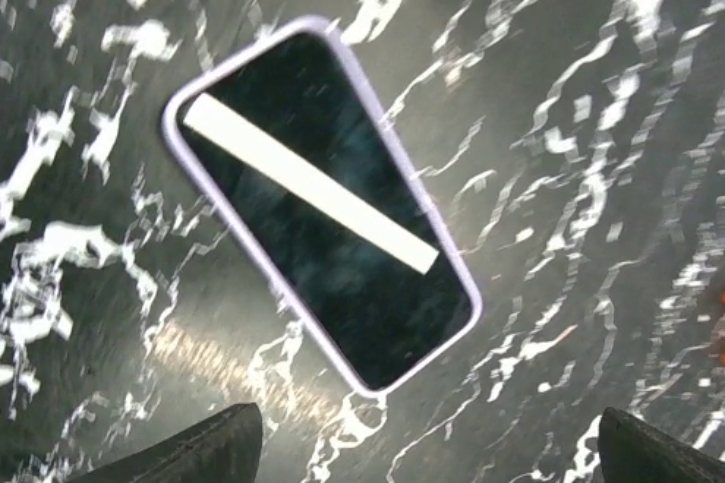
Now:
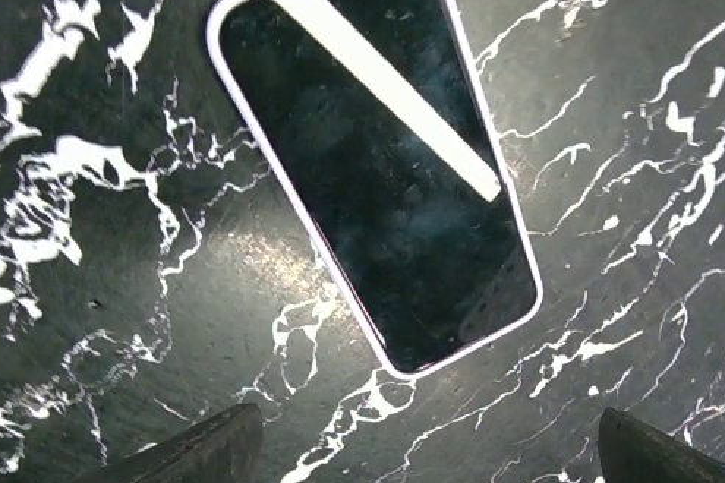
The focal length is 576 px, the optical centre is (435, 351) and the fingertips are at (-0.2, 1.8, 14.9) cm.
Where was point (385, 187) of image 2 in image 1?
[328, 226]
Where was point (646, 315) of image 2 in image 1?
[573, 311]
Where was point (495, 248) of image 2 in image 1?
[431, 267]
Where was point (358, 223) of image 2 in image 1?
[310, 261]
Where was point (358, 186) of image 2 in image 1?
[305, 228]
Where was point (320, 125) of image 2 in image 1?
[266, 184]
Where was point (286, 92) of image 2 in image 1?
[235, 161]
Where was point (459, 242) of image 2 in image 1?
[399, 266]
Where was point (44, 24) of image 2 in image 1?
[29, 135]
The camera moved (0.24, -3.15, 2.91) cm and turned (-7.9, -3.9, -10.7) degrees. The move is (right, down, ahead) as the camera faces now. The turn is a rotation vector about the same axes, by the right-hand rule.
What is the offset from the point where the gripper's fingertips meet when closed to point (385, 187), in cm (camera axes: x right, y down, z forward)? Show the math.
Same point in image 1: (328, 226)
Lens distortion: small
Without the rotation = (328, 226) rotated by (7.9, 3.9, 10.7) degrees = (398, 127)
Disparity in y = 127 - 187 = -60 px
Pixels from centre = 127 - 351 = -224 px
Depth = (focal length * move down - pixels from centre * move ahead) / disparity = (576 * (-3.15) - (-224) * 2.91) / (-60) = (-1814.4 - (-651.84)) / (-60) = -1162.56 / (-60) = 19.4 cm
Right of the camera = (x - centre x) * depth / focal length = (385 - 435) * 19.4 / 576 = -1.7 cm
Down from the camera = (y - centre y) * depth / focal length = (187 - 351) * 19.4 / 576 = -5.5 cm
Offset = (right, down, depth) - fingertips = (-1.7, -5.5, 19.4) - (-0.2, 1.8, 14.9) = (-1.5, -7.3, 4.5) cm
Would closing now pinch that exact spot? no
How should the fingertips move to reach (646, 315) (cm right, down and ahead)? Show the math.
Same point in image 1: (573, 311)
Lens distortion: small
Without the rotation = (573, 311) rotated by (7.9, 3.9, 10.7) degrees = (630, 260)
Disparity in y = 260 - 315 = -55 px
Pixels from centre = 260 - 351 = -91 px
Depth = (focal length * move down - pixels from centre * move ahead) / disparity = (576 * (-3.15) - (-91) * 2.91) / (-55) = (-1814.4 - (-264.81)) / (-55) = -1549.59 / (-55) = 28.2 cm
Right of the camera = (x - centre x) * depth / focal length = (646 - 435) * 28.2 / 576 = 10.3 cm
Down from the camera = (y - centre y) * depth / focal length = (315 - 351) * 28.2 / 576 = -1.8 cm
Offset = (right, down, depth) - fingertips = (10.3, -1.8, 28.2) - (-0.2, 1.8, 14.9) = (10.5, -3.6, 13.3) cm
Would closing now pinch that exact spot? no
